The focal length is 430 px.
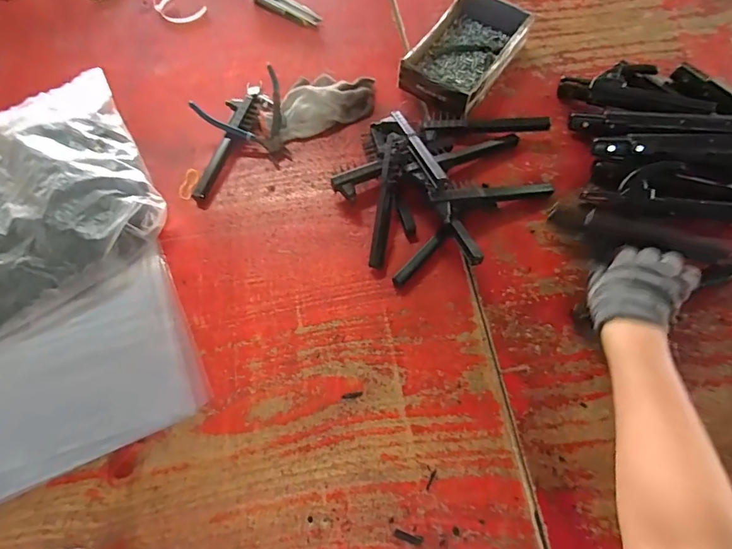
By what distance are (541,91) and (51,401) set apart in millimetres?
786

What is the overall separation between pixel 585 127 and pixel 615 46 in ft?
0.677

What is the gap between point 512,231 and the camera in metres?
0.574

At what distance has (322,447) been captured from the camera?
0.483m

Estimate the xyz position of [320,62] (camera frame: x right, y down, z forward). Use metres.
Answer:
(-0.077, -0.355, 0.724)

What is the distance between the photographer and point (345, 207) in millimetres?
602

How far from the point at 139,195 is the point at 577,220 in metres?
0.566

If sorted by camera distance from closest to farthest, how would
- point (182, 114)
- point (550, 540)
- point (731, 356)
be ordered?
1. point (550, 540)
2. point (731, 356)
3. point (182, 114)

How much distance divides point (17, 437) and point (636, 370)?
2.163ft

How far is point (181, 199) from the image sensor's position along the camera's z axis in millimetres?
615

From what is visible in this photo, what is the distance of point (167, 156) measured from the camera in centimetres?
64.4

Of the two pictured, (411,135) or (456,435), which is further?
(411,135)

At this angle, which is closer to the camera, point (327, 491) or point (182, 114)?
point (327, 491)

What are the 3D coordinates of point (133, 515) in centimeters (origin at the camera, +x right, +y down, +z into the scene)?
(-24.8, 25.7, 46.2)

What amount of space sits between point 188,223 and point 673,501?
0.604 m

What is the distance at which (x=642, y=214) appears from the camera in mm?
553

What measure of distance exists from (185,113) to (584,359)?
0.665m

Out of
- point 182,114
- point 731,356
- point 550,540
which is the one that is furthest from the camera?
point 182,114

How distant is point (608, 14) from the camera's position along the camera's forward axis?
2.389 feet

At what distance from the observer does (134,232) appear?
569mm

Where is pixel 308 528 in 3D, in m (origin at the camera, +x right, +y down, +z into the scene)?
(-0.060, 0.266, 0.453)

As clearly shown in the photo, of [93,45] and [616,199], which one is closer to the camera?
[616,199]

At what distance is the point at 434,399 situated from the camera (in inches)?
19.69
